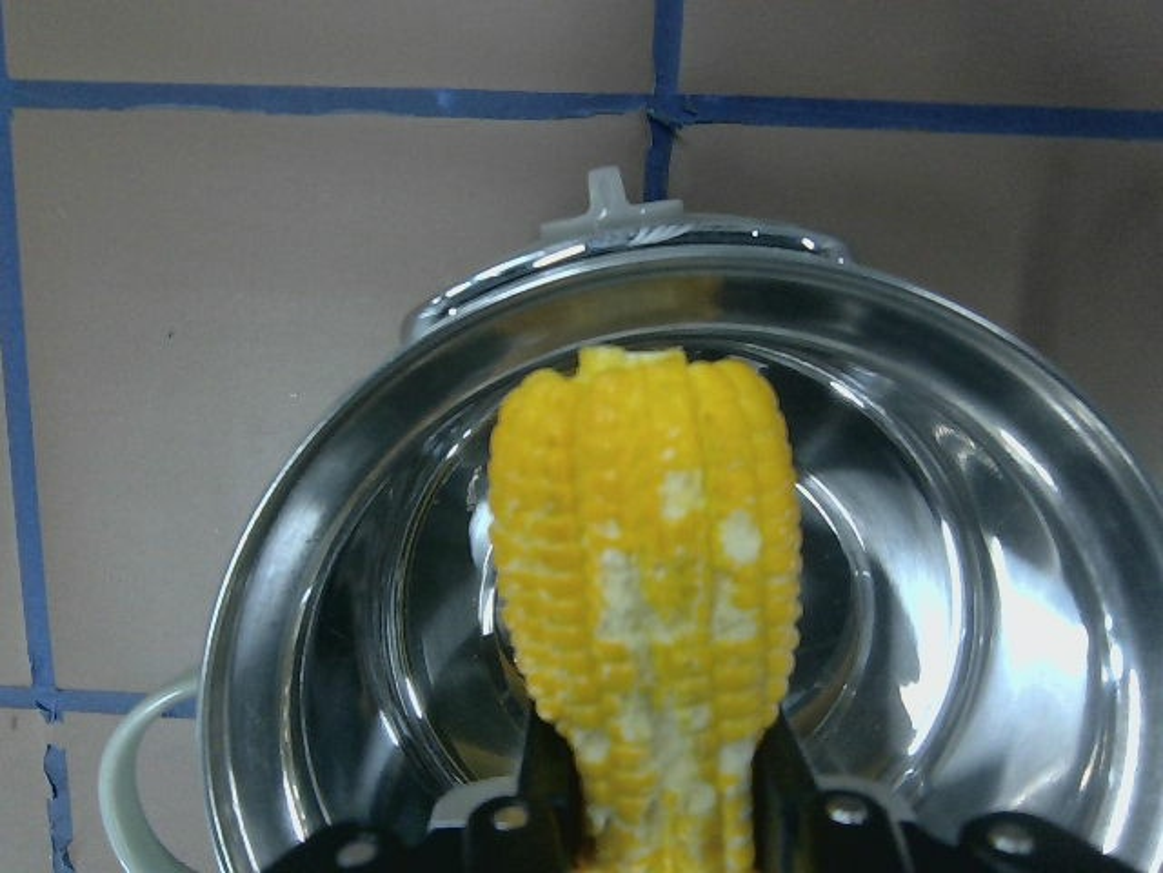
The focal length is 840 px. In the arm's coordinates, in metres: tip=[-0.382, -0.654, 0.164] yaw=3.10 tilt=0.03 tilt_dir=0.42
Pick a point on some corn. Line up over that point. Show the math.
Corn: pixel (644, 535)
Spot straight below the gripper: (651, 742)
Offset right in the picture ≈ -0.002 m
Offset up in the picture ≈ 0.049 m
Picture right, in the arm's axes = (cos(yaw), sin(yaw)) = (cos(3.10), sin(3.10)) = (-0.999, 0.042)
Picture up, in the arm's axes = (-sin(yaw), cos(yaw)) = (-0.042, -0.999)
Move = offset right × picture right + offset up × picture up = -0.002 × (-0.999, 0.042) + 0.049 × (-0.042, -0.999) = (0.000, -0.049) m
Goal = tip + move = (-0.382, -0.654) + (0.000, -0.049) = (-0.382, -0.703) m
Length of the move = √(0.000² + (-0.049)²) = 0.049 m
Lined up before moving (within 0.02 m)? 0.049 ≥ 0.02, so no
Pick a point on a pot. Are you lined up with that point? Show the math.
Pot: pixel (978, 664)
Spot straight below the gripper: (651, 742)
Offset right in the picture ≈ 0.107 m
Offset up in the picture ≈ -0.029 m (measured parallel to the ground, though from here the point appears above the landing spot)
Picture right, in the arm's axes = (cos(yaw), sin(yaw)) = (cos(3.10), sin(3.10)) = (-0.999, 0.042)
Picture up, in the arm's axes = (-sin(yaw), cos(yaw)) = (-0.042, -0.999)
Move = offset right × picture right + offset up × picture up = 0.107 × (-0.999, 0.042) + (-0.029) × (-0.042, -0.999) = (-0.106, 0.033) m
Goal = tip + move = (-0.382, -0.654) + (-0.106, 0.033) = (-0.488, -0.621) m
Length of the move = √((-0.106)² + 0.033²) = 0.111 m
Lined up (within 0.02 m)? 0.111 ≥ 0.02, so no
